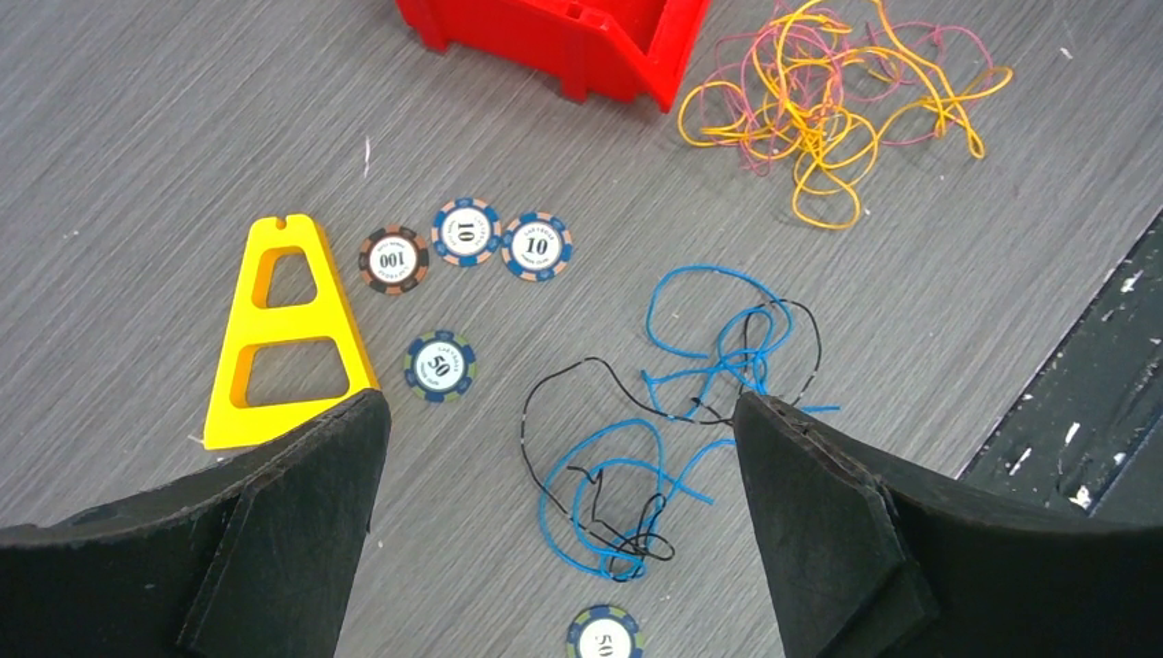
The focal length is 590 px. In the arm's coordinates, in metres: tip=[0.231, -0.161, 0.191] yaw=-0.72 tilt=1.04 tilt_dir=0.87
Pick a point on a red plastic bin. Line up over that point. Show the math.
Red plastic bin: at (612, 47)
Going straight down, the gripper lands at: (583, 418)
Error right in the image: about 0.015 m
Error up in the image: about 0.174 m
Image right, in the arm's axes = (cos(yaw), sin(yaw)) = (cos(-0.72), sin(-0.72)) = (0.752, -0.659)
Image up, in the arm's axes = (-sin(yaw), cos(yaw)) = (0.659, 0.752)
Move = error right * image right + error up * image up = 0.015 * (0.752, -0.659) + 0.174 * (0.659, 0.752) = (0.126, 0.121) m
New position = tip + move = (0.231, -0.161) + (0.126, 0.121) = (0.357, -0.040) m
Length of the move = sqrt(0.126^2 + 0.121^2) = 0.175 m
Lined up to begin with (within 0.02 m)? 0.175 >= 0.02, so no
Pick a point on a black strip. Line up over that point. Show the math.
Black strip: at (1092, 398)
Going straight down, the gripper lands at: (583, 418)
Error right in the image: about 0.281 m
Error up in the image: about 0.011 m
Image right, in the arm's axes = (cos(yaw), sin(yaw)) = (cos(-0.72), sin(-0.72)) = (0.752, -0.659)
Image up, in the arm's axes = (-sin(yaw), cos(yaw)) = (0.659, 0.752)
Move = error right * image right + error up * image up = 0.281 * (0.752, -0.659) + 0.011 * (0.659, 0.752) = (0.219, -0.177) m
New position = tip + move = (0.231, -0.161) + (0.219, -0.177) = (0.450, -0.338) m
Length of the move = sqrt(0.219^2 + (-0.177)^2) = 0.282 m
Lined up to begin with (within 0.02 m)? 0.282 >= 0.02, so no
